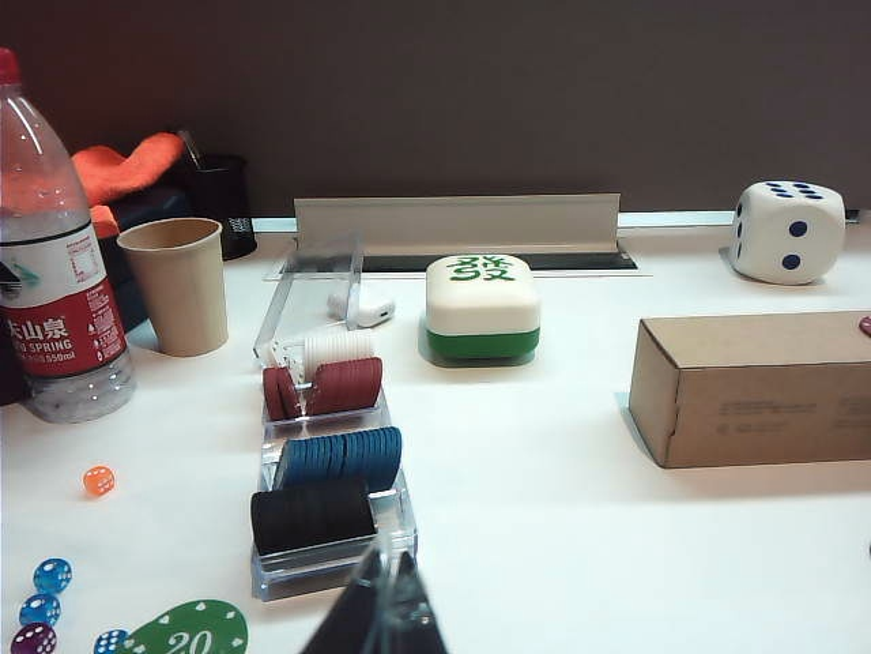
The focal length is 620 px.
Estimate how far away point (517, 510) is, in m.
0.333
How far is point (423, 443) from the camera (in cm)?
38.6
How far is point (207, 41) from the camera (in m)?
0.654
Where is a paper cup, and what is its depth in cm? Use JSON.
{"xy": [174, 285], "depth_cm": 46.3}
